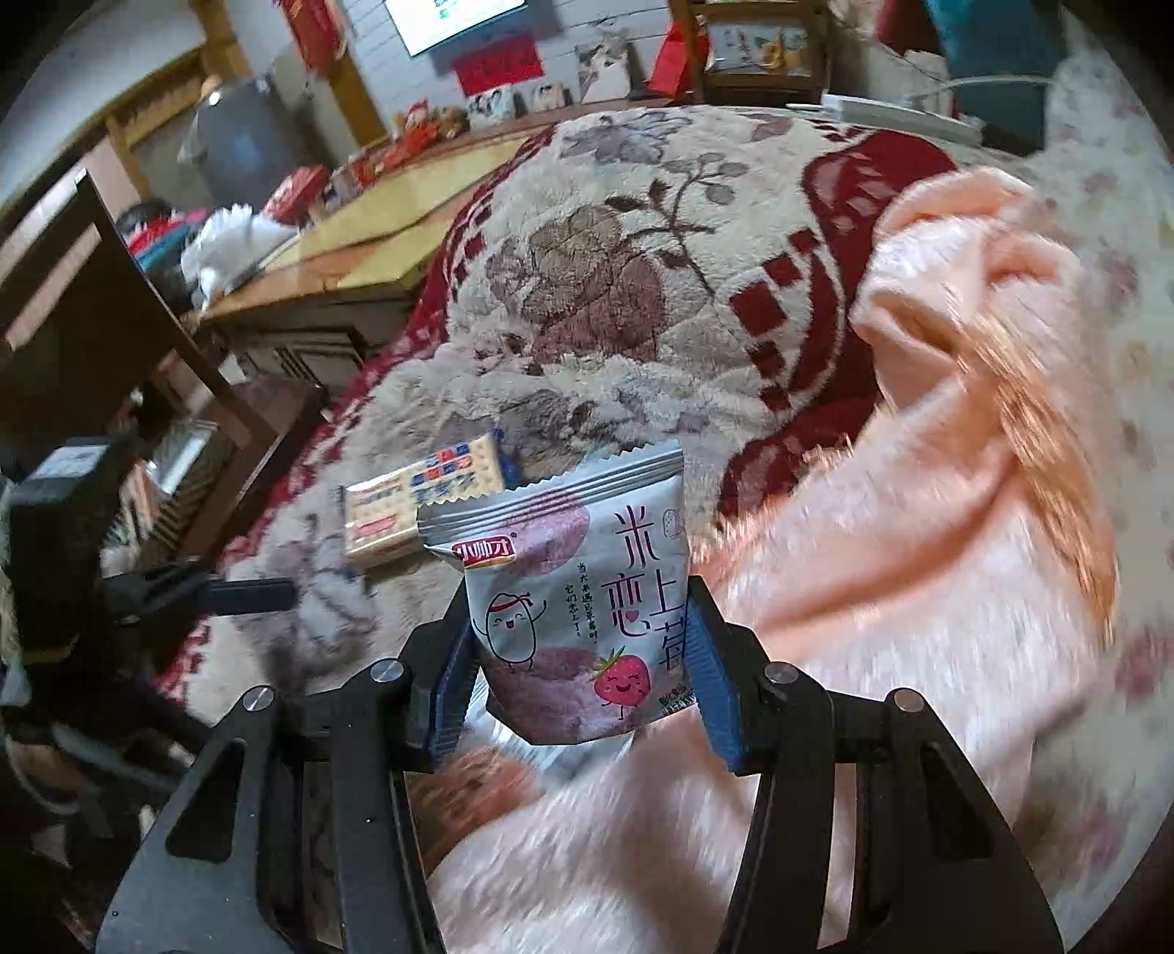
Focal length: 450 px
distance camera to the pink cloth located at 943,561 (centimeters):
12.4
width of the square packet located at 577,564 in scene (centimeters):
5.2
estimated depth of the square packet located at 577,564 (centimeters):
9.9
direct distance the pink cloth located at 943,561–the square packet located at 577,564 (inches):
5.3
